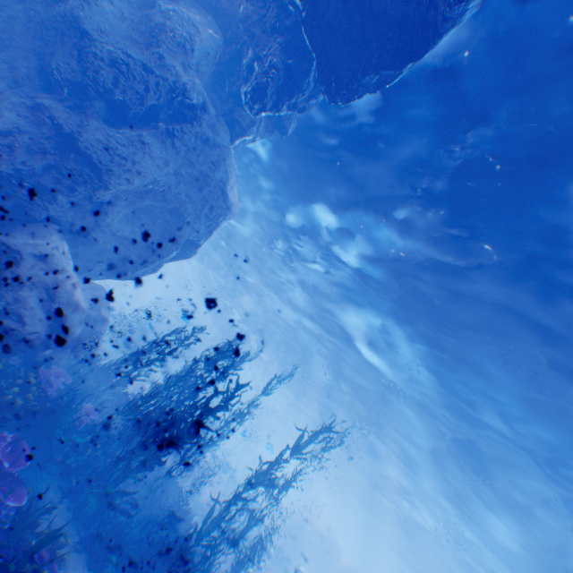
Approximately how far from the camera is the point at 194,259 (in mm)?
35625

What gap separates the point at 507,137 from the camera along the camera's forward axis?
697 cm

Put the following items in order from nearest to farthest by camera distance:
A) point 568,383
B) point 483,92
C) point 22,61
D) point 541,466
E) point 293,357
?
point 483,92 < point 22,61 < point 568,383 < point 541,466 < point 293,357

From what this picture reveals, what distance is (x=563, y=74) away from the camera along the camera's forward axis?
5816 millimetres

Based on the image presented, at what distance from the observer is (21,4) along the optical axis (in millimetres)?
7543

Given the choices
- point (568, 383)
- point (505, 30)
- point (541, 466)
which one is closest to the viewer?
point (505, 30)

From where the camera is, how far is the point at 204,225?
12.3m

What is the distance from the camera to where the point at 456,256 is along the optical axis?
30.9 feet

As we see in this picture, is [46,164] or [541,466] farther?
[541,466]

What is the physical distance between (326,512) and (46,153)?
2447 inches

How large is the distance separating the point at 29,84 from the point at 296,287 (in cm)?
1458

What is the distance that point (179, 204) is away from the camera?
11.0 meters

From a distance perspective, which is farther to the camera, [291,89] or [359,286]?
[359,286]

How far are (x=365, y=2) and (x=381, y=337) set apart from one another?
12.5m

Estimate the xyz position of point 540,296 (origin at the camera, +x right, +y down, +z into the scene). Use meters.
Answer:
(7.16, 0.29, 8.09)

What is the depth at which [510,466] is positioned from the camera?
1200cm

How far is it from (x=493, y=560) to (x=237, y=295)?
25924mm

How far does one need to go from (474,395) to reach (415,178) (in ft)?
29.5

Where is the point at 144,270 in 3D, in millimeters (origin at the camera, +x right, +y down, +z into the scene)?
(-6377, -704, 12875)

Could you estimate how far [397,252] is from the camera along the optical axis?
1120 centimetres

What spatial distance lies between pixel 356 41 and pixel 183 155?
20.4 ft

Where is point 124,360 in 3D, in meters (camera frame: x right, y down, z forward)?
(-7.53, 3.42, 13.28)

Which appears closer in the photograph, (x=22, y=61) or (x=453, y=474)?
(x=22, y=61)
